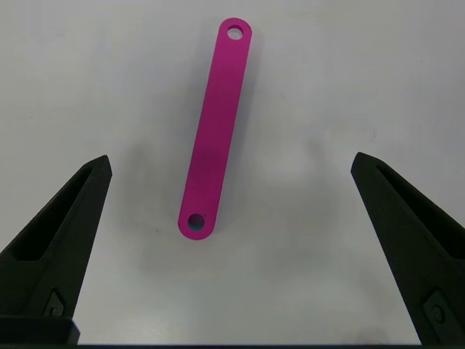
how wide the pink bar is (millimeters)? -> Approximately 19 millimeters.
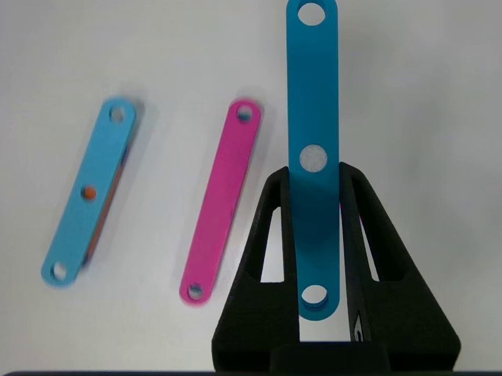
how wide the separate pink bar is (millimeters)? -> Approximately 19 millimeters.
